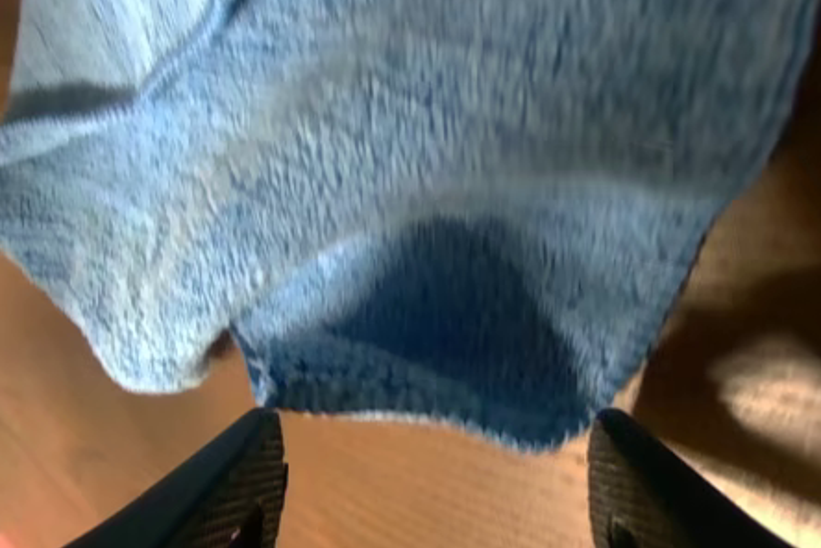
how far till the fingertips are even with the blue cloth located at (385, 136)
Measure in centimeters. About 3.4 cm.
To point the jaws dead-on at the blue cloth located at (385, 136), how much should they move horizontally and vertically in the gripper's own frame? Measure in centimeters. 0.8 cm to the left, 4.2 cm up.
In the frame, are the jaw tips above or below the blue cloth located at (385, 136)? Below.
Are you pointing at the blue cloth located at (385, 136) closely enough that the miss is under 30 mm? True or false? False.
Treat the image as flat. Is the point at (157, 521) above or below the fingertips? Below.
